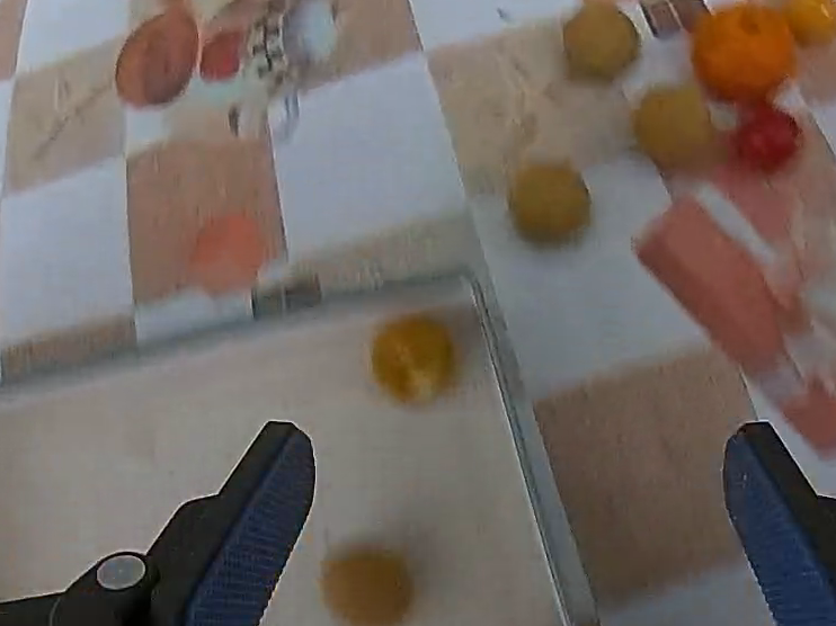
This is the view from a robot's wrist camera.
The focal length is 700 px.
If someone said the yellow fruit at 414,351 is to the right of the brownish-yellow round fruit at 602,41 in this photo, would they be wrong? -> yes
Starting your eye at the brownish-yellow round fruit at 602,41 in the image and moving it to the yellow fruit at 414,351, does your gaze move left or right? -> left
